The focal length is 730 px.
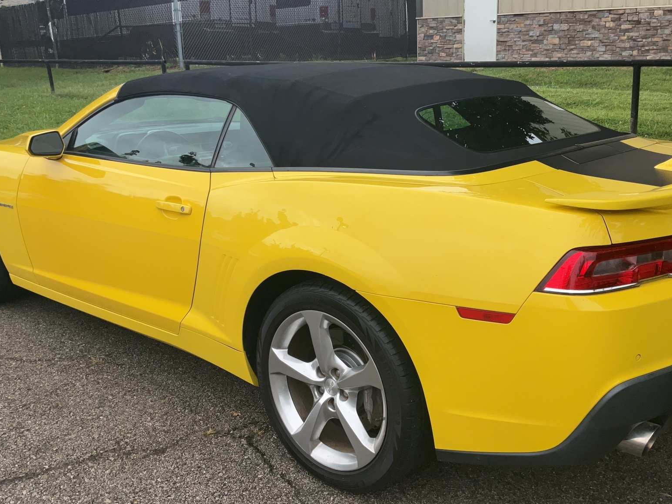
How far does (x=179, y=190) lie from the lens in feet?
10.1

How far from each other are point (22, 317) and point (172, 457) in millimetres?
2038

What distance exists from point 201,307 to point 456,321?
1.28 m

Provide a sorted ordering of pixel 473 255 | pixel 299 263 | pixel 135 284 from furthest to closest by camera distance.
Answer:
1. pixel 135 284
2. pixel 299 263
3. pixel 473 255

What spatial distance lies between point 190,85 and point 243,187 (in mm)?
798

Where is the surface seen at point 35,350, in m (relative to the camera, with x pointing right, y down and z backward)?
(-1.60, 0.53, -3.99)

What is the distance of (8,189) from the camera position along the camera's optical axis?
410 centimetres

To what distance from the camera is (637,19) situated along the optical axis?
1831 centimetres

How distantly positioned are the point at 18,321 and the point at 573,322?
3.53 m

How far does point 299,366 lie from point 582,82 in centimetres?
516

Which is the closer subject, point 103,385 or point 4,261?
point 103,385

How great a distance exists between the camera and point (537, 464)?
2171mm

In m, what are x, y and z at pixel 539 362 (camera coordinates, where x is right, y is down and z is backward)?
(0.58, 0.31, -2.06)

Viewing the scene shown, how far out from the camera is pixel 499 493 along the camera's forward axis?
8.53ft

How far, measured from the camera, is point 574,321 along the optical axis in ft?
6.49

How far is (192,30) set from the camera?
18.9 m

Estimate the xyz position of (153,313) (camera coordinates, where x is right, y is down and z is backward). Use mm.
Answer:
(-806, 274, -3275)

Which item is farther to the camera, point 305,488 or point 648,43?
point 648,43

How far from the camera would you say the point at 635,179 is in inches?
93.0

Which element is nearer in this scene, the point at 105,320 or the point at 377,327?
the point at 377,327

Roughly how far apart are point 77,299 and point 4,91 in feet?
50.5

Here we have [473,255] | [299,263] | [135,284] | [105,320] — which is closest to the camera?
[473,255]

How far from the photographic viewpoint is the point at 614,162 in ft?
8.75
